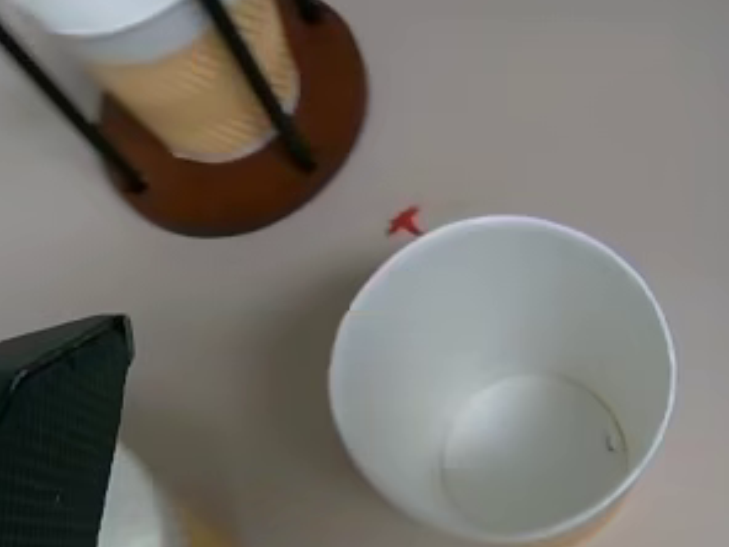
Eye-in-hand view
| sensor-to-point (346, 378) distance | 22.0 cm |
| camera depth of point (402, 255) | 22.7 cm |
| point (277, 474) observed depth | 30.2 cm |
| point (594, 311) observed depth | 24.2 cm |
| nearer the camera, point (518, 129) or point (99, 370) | Point (99, 370) |
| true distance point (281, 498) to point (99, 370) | 21.2 cm |
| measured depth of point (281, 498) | 29.8 cm |
